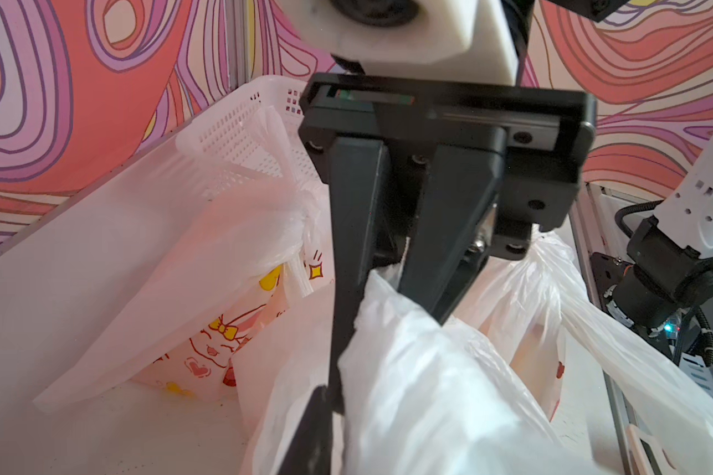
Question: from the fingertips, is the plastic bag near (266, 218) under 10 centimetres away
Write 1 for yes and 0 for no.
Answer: 0

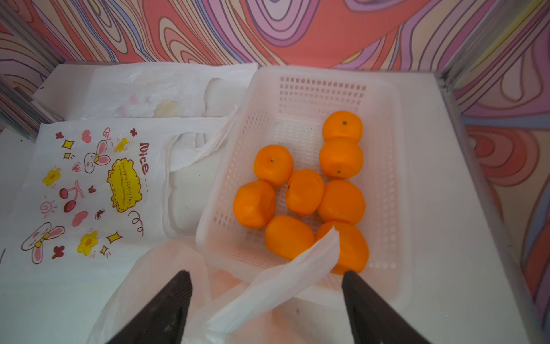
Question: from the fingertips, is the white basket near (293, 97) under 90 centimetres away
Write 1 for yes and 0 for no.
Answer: 1

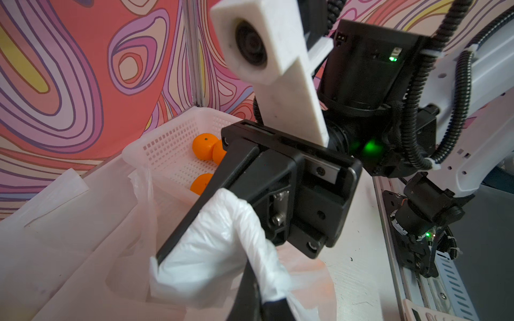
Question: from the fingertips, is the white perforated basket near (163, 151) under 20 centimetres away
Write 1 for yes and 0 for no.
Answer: 0

